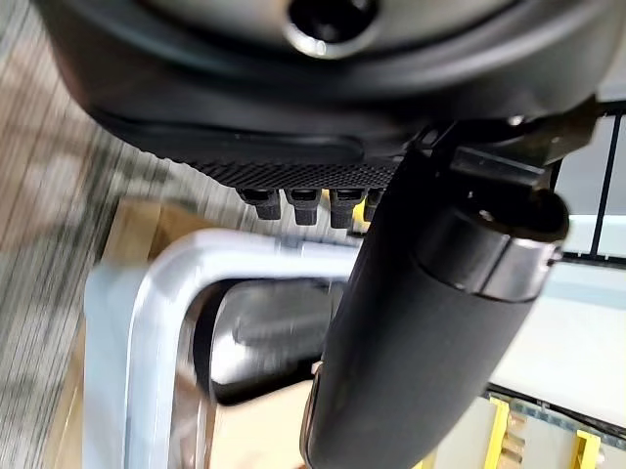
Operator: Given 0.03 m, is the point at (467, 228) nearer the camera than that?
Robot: No.
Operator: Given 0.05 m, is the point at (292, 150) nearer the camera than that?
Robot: No.
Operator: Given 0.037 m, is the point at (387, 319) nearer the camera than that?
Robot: No.
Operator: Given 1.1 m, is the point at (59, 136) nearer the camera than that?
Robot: Yes.
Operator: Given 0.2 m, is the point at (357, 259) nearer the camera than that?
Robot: Yes.
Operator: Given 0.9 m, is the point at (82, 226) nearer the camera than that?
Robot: Yes.
